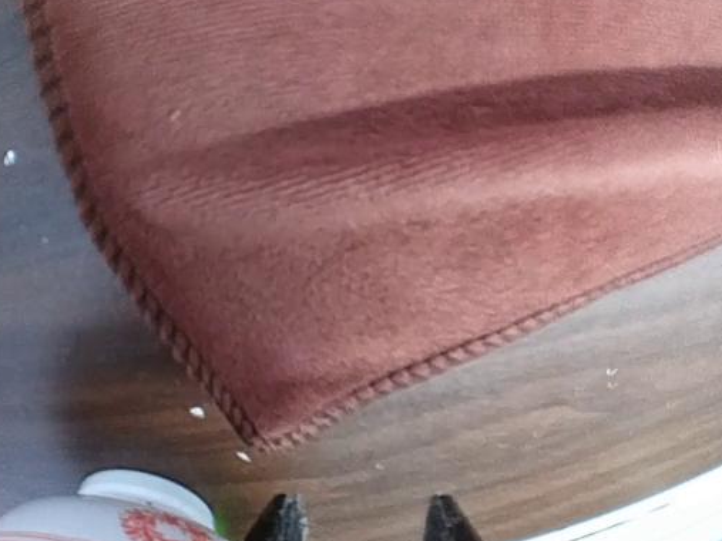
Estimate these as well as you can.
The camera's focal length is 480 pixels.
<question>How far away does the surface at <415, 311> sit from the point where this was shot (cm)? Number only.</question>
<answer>11.2</answer>
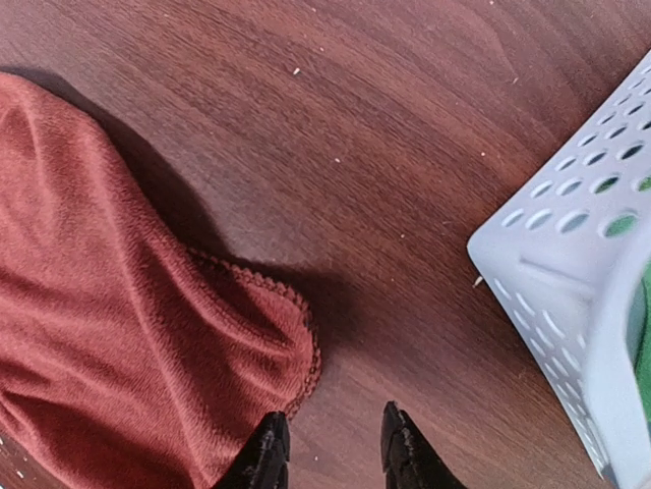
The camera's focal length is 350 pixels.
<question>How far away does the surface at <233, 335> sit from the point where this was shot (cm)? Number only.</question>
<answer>12.4</answer>
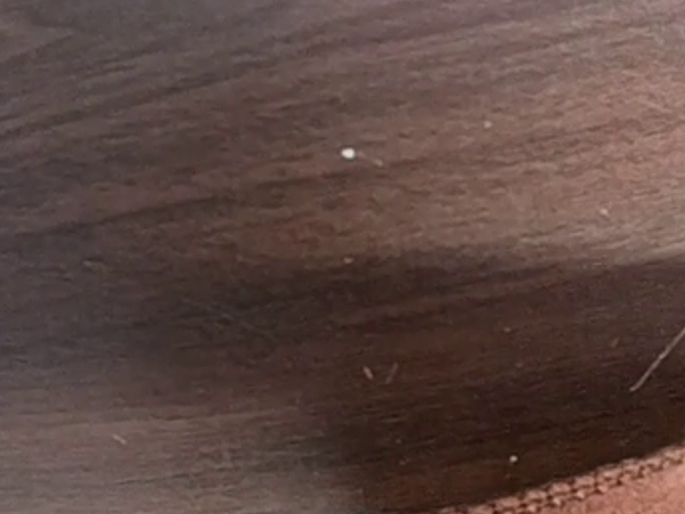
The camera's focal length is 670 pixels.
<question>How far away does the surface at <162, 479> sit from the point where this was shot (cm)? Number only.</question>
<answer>16.7</answer>
